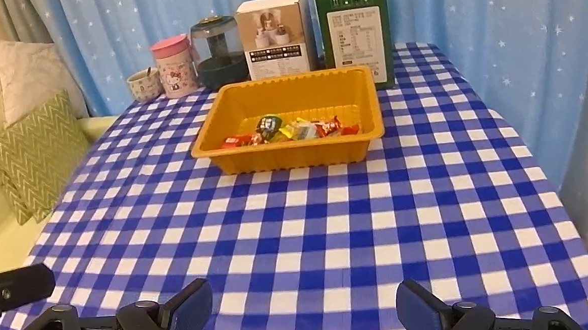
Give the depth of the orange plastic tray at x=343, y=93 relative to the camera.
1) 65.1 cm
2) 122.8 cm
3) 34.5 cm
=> 1
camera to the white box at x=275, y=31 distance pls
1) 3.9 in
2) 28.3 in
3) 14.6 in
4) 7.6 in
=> 2
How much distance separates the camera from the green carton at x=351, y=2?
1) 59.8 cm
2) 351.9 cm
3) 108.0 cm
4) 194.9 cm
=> 1
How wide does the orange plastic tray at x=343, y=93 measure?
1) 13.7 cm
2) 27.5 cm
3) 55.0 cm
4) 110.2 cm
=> 2
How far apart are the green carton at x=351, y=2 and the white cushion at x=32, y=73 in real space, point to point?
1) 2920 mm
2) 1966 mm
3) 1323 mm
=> 3
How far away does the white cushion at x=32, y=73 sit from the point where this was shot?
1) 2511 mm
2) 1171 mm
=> 2
